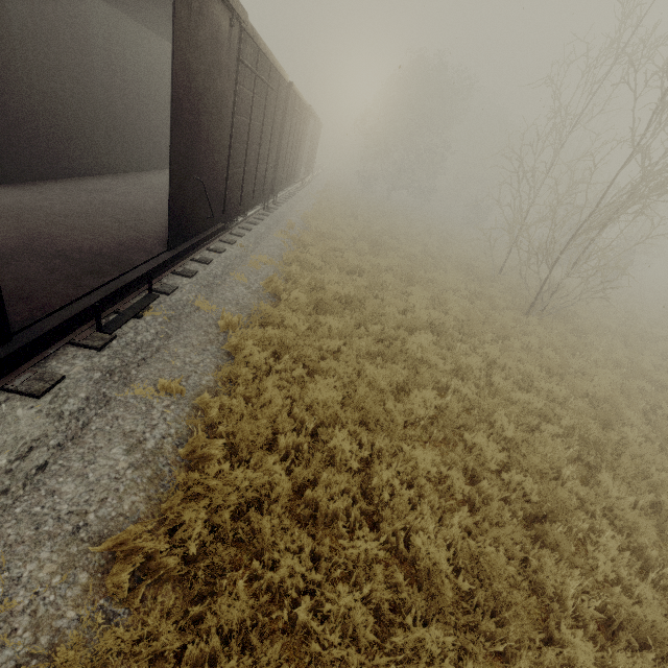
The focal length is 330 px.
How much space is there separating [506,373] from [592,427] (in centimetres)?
205

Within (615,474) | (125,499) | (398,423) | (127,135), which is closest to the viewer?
(125,499)

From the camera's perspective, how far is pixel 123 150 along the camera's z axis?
8750 mm

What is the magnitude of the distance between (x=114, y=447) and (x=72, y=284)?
1831mm

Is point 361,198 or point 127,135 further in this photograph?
point 361,198

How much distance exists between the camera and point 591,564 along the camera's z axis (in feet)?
14.0

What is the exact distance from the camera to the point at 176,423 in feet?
13.8

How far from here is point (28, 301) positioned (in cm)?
318

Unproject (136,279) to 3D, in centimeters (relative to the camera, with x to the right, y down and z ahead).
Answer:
(-245, -68, 414)

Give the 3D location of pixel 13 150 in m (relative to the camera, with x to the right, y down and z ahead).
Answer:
(-5.60, -3.20, 5.83)

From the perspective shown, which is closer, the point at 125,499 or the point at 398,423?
the point at 125,499

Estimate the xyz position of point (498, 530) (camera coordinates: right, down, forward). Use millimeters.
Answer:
(1935, 2316, 3932)

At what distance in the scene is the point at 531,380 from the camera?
27.2ft

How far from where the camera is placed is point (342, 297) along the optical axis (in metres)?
9.66

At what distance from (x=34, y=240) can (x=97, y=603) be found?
420 centimetres

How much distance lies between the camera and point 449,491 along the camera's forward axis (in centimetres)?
477

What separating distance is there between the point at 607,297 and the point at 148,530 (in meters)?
15.2

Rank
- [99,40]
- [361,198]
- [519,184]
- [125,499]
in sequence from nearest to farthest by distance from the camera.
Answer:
1. [125,499]
2. [99,40]
3. [519,184]
4. [361,198]

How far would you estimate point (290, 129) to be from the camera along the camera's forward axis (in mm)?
13000

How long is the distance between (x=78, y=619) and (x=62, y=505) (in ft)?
3.15

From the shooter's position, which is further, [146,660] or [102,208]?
[102,208]

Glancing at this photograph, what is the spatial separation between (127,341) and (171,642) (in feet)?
12.5

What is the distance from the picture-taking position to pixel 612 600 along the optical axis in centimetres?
387
